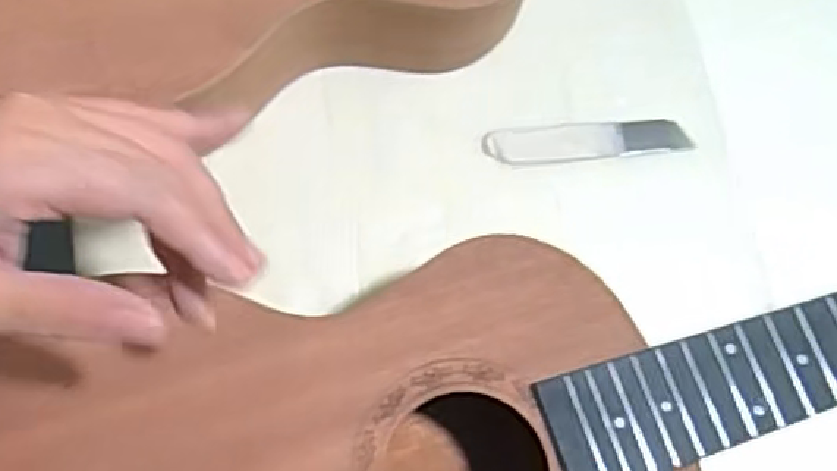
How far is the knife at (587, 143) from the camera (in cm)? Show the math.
Edge pixels: (482, 151), (687, 134)
True span across the view: about 10.4 cm
Apparent span = sqrt((687 - 482)^2 + (151 - 134)^2) = 206 px
Focal length: about 980 px
Distance = focal length * true span / apparent span = 980 * 10.4 / 206 = 49.5 cm
